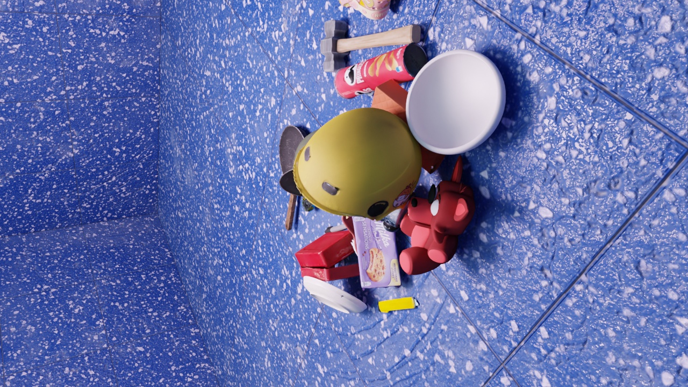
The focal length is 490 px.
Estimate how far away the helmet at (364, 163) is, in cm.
88.5
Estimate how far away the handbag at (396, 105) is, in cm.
96.9
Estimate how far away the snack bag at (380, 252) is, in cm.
112.1
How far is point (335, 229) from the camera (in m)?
1.344
